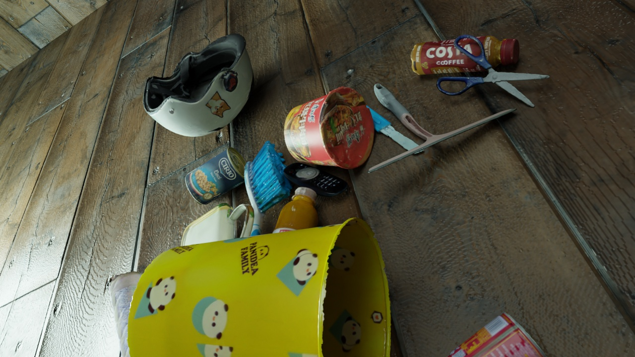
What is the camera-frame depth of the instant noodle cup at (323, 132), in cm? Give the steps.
Edges: (283, 128), (374, 129)
Real size parallel to the image plane ≈ 15.9 cm
Size in pixels = √((374 − 283)² + (129 − 128)²) = 91 px
Focal length ≈ 460 px
Distance = focal length × real size / size in pixels = 460 × 15.9 / 91 = 80.4 cm
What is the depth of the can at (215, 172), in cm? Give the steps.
Edges: (190, 194), (244, 159)
Real size parallel to the image plane ≈ 12.9 cm
Size in pixels = √((244 − 190)² + (194 − 159)²) = 64 px
Distance = focal length × real size / size in pixels = 460 × 12.9 / 64 = 92.7 cm
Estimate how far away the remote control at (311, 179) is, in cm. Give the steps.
Edges: (286, 167), (343, 192)
Real size parallel to the image plane ≈ 11.0 cm
Size in pixels = √((343 − 286)² + (192 − 167)²) = 62 px
Distance = focal length × real size / size in pixels = 460 × 11.0 / 62 = 81.6 cm
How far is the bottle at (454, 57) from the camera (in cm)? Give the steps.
Edges: (411, 61), (519, 50)
Real size parallel to the image plane ≈ 18.7 cm
Size in pixels = √((519 − 411)² + (61 − 50)²) = 109 px
Distance = focal length × real size / size in pixels = 460 × 18.7 / 109 = 78.9 cm
